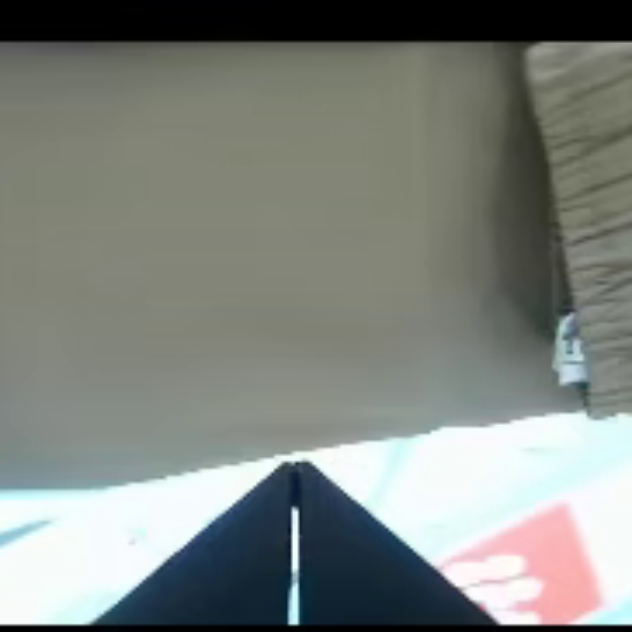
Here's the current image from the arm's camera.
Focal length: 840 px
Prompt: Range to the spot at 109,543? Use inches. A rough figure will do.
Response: 13in

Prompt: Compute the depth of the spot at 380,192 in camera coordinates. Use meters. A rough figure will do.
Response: 0.31m

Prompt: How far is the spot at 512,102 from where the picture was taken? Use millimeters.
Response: 321mm

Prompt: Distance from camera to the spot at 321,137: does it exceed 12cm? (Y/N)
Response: Y

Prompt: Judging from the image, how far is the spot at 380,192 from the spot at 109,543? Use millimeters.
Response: 179mm

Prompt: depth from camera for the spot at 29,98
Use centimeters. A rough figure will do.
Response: 27cm

